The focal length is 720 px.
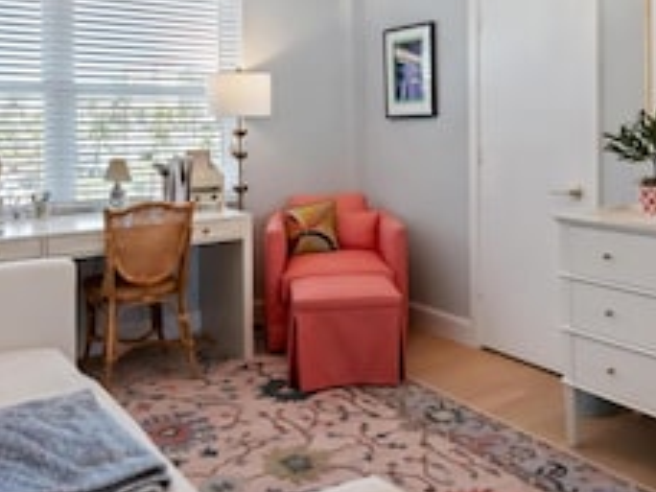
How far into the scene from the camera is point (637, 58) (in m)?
2.89

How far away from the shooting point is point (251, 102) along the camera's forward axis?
149 inches

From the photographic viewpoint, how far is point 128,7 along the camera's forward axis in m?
3.85

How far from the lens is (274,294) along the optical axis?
12.4ft

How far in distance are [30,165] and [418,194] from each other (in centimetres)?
210

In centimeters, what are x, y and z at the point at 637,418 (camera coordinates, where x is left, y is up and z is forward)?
(-125, -66, 298)

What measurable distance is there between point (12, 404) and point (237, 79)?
2188 millimetres

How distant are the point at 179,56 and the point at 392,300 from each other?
190cm

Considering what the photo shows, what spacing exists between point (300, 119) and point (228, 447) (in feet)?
7.15

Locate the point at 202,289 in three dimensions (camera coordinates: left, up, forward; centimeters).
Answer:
(69, -20, 418)

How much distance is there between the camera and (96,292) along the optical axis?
3.53 metres

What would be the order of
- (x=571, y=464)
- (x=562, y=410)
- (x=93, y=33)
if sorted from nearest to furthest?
(x=571, y=464) → (x=562, y=410) → (x=93, y=33)

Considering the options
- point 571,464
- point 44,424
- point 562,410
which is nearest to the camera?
point 44,424

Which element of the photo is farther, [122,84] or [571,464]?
[122,84]

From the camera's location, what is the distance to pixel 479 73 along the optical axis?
144 inches

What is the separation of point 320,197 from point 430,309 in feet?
2.96

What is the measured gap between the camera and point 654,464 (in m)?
2.62

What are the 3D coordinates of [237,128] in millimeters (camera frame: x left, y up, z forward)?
(524, 725, 4200)

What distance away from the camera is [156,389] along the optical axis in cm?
342

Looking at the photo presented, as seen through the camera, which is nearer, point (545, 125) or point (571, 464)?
point (571, 464)

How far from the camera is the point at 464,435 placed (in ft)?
9.40

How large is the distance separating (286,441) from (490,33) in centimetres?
218

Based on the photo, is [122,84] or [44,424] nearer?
[44,424]
